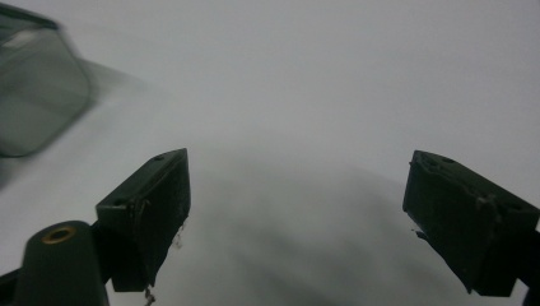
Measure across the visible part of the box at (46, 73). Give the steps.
Physical span ≈ 6.5 cm
Endpoints: (46, 18), (46, 144)
Span in pixels = 144 - 18 = 126 px
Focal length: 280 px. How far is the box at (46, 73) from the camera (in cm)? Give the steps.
Distance = focal length × physical span / span in pixels = 280 × 6.5 / 126 = 14.4 cm
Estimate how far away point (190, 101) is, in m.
0.172
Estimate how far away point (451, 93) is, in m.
0.174
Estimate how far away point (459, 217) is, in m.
0.072
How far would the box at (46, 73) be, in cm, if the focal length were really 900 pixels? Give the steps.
Distance = focal length × physical span / span in pixels = 900 × 6.5 / 126 = 46.4 cm
